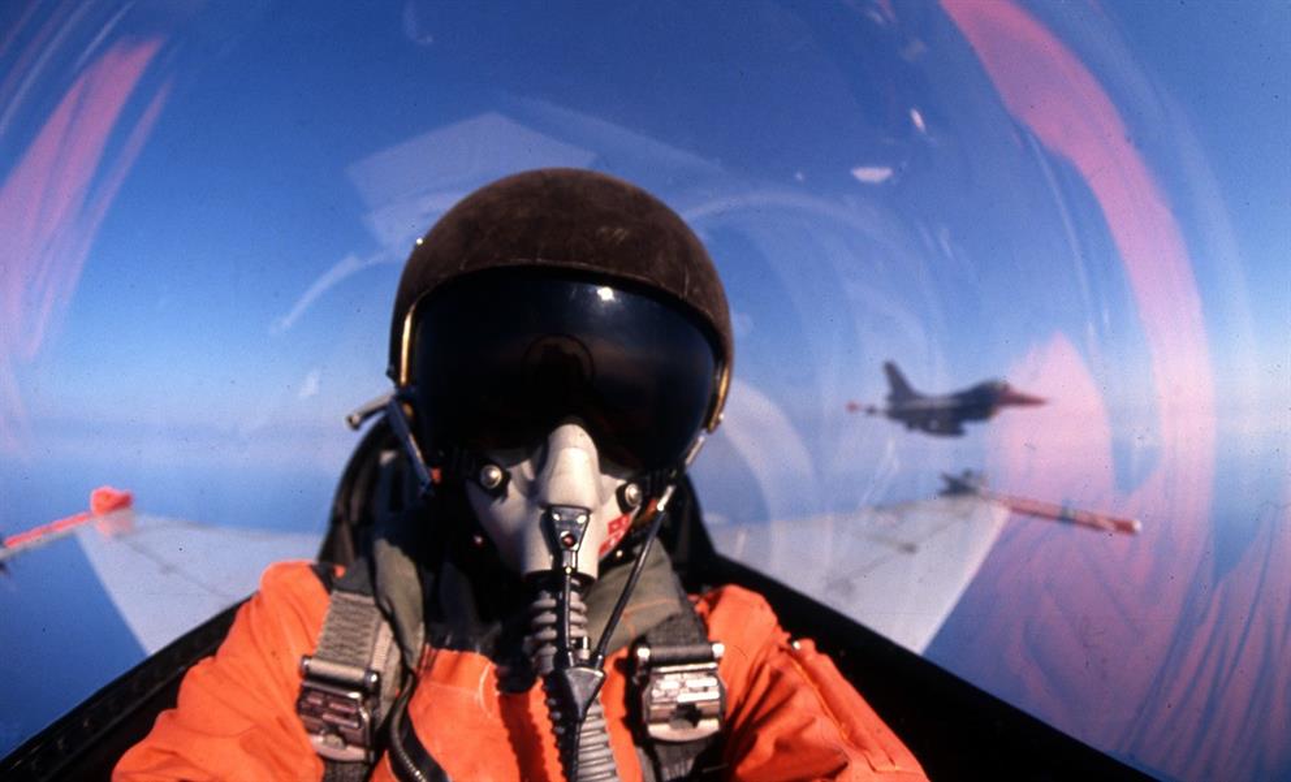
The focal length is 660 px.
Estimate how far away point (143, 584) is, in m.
0.620
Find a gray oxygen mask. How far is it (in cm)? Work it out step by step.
Pixel: (555, 504)
Opposite edges: (471, 506), (639, 501)
Apparent size = √((639 - 471)² + (506 - 501)²) = 168 px
Actual size ≈ 11.9 cm
Depth = focal length · actual size / apparent size = 660 · 11.9 / 168 = 46.8 cm
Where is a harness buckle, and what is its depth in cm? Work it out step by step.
Pixel: (339, 709)
Opposite edges: (323, 660), (353, 761)
Apparent size = √((353 - 323)² + (761 - 660)²) = 105 px
Actual size ≈ 7.3 cm
Depth = focal length · actual size / apparent size = 660 · 7.3 / 105 = 45.9 cm
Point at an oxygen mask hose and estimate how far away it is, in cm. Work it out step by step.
Pixel: (569, 655)
Opposite edges: (553, 506), (584, 780)
Apparent size = √((584 - 553)² + (780 - 506)²) = 276 px
Actual size ≈ 16.9 cm
Depth = focal length · actual size / apparent size = 660 · 16.9 / 276 = 40.4 cm
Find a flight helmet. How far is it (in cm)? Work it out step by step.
Pixel: (561, 357)
Opposite edges: (549, 567), (565, 169)
Apparent size = √((565 - 549)² + (567 - 169)²) = 398 px
Actual size ≈ 29.8 cm
Depth = focal length · actual size / apparent size = 660 · 29.8 / 398 = 49.4 cm
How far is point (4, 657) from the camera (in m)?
0.453
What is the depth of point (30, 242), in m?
0.504
